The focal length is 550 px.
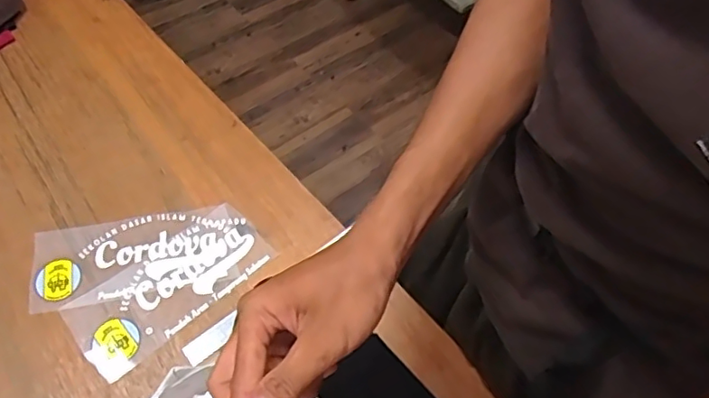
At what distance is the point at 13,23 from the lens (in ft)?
2.777

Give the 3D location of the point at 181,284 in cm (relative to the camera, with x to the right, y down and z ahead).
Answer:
(-21.5, 10.6, 66.6)

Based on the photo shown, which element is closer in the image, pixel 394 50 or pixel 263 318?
pixel 263 318

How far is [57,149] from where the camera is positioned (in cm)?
73.5

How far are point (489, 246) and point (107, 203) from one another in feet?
1.600

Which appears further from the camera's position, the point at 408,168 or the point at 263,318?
the point at 408,168

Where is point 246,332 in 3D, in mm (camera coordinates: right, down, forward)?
(-64, 77, 320)

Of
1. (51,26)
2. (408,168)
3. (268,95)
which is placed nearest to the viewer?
(408,168)

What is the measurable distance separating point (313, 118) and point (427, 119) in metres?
1.540

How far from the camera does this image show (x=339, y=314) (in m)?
0.319

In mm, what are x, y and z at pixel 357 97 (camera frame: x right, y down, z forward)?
(4, -374, 1998)

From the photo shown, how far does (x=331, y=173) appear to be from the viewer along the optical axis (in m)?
1.760

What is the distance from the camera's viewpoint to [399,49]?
7.138 feet

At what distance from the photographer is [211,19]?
2.093 metres

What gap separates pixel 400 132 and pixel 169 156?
1.218 metres

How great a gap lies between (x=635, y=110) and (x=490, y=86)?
109 mm

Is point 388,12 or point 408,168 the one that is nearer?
point 408,168

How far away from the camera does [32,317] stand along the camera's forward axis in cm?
61.3

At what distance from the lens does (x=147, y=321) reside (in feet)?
2.079

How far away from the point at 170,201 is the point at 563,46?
55.4 centimetres

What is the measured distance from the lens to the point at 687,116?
0.812ft

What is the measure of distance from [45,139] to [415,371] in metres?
0.587

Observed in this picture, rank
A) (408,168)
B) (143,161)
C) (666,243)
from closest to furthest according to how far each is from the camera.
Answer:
(666,243) → (408,168) → (143,161)
